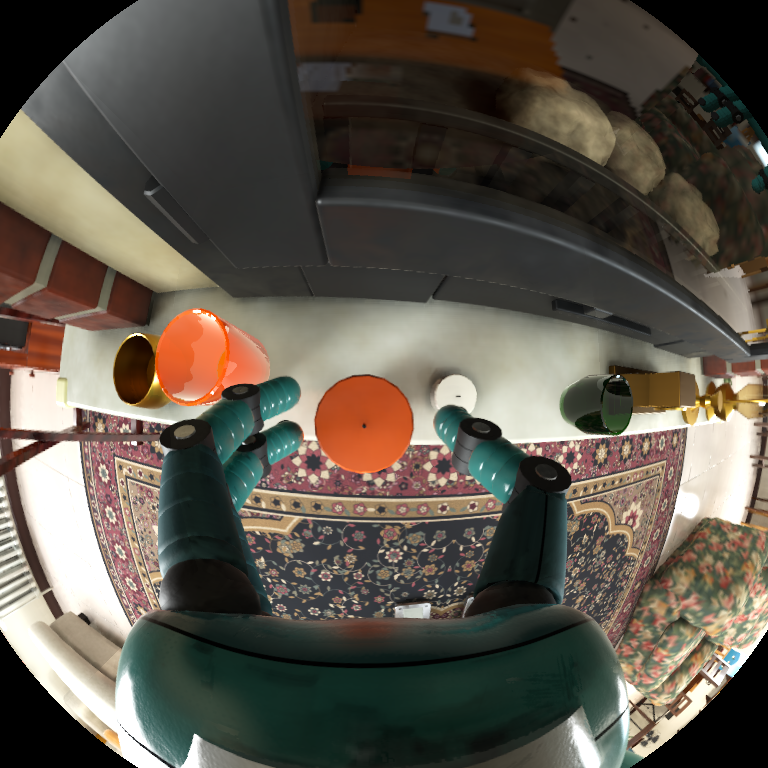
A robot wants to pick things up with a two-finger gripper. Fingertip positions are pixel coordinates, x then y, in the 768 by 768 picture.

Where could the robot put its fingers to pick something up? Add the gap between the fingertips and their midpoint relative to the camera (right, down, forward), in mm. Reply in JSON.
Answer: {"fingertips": [[593, 444], [595, 364]], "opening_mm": 79, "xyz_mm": [207, 20, 213]}

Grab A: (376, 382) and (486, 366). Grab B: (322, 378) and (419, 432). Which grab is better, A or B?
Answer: B

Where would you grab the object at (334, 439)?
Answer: [[305, 424], [423, 411]]

